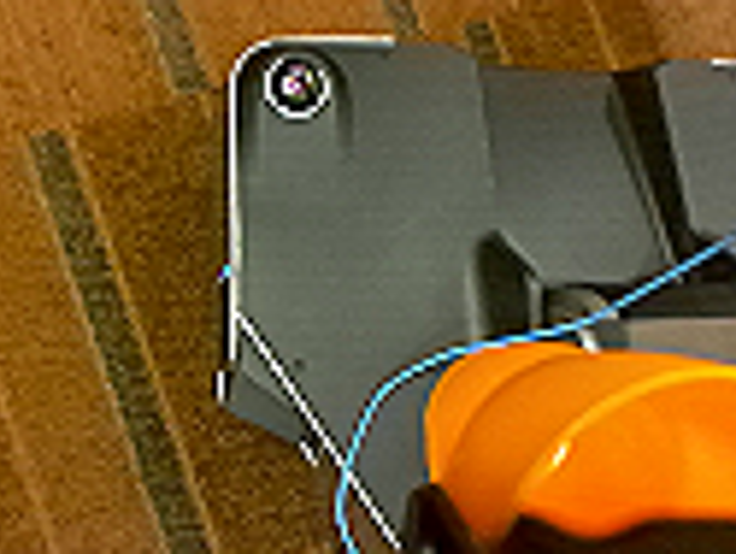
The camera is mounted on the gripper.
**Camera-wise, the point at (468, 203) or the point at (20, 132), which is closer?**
The closer one is the point at (468, 203).

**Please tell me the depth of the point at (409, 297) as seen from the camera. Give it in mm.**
The point at (409, 297) sits about 433 millimetres away.

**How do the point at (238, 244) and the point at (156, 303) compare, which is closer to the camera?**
The point at (238, 244) is closer to the camera.

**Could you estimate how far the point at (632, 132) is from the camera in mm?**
Somewhere near 554 millimetres.

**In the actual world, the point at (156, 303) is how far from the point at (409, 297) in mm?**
I get 392 millimetres.

